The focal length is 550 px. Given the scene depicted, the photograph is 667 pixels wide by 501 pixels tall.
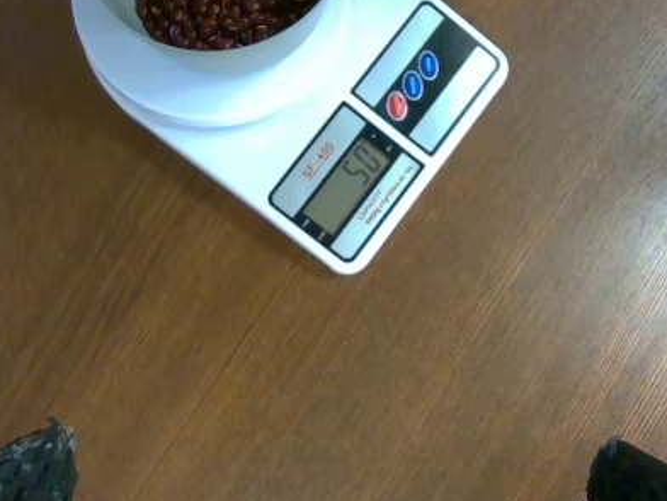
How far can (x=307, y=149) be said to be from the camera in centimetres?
29.3

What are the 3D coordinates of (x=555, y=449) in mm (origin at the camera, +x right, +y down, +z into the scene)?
(120, 107, 291)

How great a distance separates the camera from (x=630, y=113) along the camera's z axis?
0.320 metres

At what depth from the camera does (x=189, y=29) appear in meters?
0.273

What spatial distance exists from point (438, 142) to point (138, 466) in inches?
9.28

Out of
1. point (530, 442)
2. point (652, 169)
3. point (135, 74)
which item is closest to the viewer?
point (135, 74)

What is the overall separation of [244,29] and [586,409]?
0.266m

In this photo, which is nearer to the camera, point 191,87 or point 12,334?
point 191,87

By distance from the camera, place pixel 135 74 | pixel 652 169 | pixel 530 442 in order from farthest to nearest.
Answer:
pixel 652 169 → pixel 530 442 → pixel 135 74

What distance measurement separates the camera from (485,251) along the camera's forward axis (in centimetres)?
30.7

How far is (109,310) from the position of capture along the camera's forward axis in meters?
0.302

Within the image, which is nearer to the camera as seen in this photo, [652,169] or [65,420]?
[65,420]

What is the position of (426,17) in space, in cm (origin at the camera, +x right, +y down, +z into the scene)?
(5.1, -12.7, 30.5)

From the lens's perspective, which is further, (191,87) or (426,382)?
(426,382)

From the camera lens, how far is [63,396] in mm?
295

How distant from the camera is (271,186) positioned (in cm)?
29.0

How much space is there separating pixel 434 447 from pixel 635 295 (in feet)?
0.461

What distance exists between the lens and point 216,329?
300 millimetres

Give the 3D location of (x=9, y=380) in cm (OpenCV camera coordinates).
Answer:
(-17.5, 7.0, 29.6)

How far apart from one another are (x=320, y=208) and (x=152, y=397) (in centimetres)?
13.6

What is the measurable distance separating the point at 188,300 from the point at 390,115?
14.9 cm

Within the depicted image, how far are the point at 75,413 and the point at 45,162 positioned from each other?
0.140m

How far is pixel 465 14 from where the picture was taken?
0.328 m
